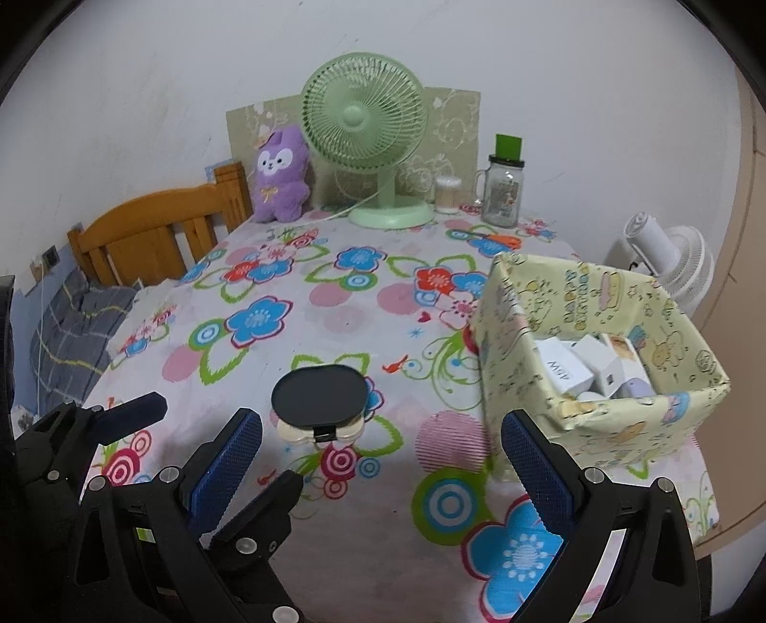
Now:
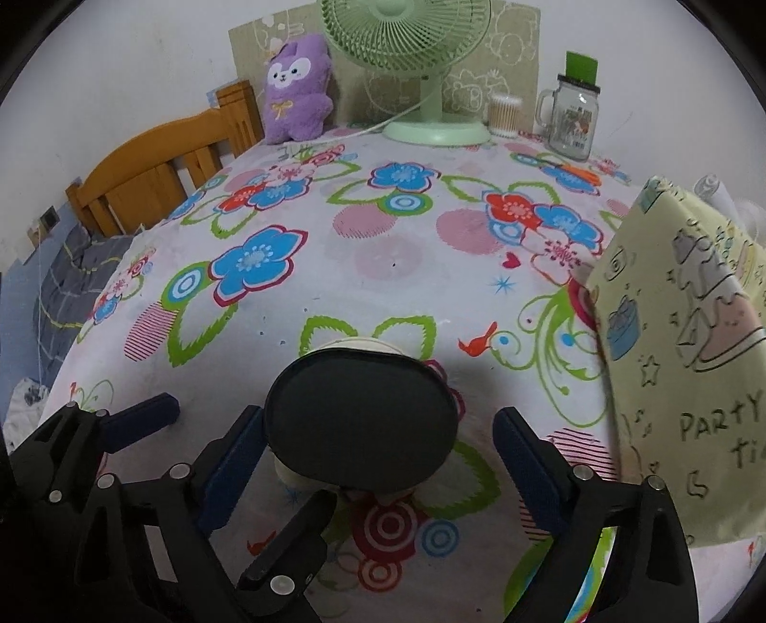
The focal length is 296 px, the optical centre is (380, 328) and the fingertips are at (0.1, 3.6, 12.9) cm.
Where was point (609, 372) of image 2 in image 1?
[482, 378]
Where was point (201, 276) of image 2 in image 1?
[219, 329]
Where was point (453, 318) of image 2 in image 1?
[380, 353]
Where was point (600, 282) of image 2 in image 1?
[476, 324]
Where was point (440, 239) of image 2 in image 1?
[379, 306]
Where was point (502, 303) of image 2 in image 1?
[413, 343]
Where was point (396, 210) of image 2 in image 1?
[352, 286]
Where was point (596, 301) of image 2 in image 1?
[475, 336]
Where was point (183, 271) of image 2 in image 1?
[203, 324]
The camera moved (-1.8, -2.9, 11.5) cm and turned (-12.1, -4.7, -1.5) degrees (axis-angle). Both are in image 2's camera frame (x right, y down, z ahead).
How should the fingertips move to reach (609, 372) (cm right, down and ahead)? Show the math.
In image 1: (482, 378)
Lens distortion: too large to triangulate
Depth ≈ 12.4 cm
Right of the camera ≈ 12.5 cm
Down from the camera ≈ 2.4 cm
Offset = (right, down, depth) - fingertips = (12.5, 2.4, 12.4) - (0.1, 3.6, 12.9) = (12.4, -1.2, -0.5) cm
Between the fingers? no
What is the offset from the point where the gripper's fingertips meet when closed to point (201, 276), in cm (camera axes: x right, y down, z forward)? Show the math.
In image 1: (219, 329)
Lens distortion: noticeable, but triangulation still works here
Without the rotation = (219, 329) rotated by (12.1, 4.7, 1.5) degrees = (247, 263)
Parallax in x = 247 - 201 = 46 px
Pixels from centre = 247 - 380 = -133 px
Depth = (focal length · move right - pixels from centre · move ahead) / parallax = (296 · (-1.8) - (-133) · 11.5) / 46 = (-532.8 - (-1529.5)) / 46 = 996.7 / 46 = 21.7 cm
Right of the camera ≈ -15.3 cm
Down from the camera ≈ -4.4 cm
Offset = (right, down, depth) - fingertips = (-15.3, -4.4, 21.7) - (0.1, 3.6, 12.9) = (-15.4, -8.0, 8.8) cm
Between the fingers? no
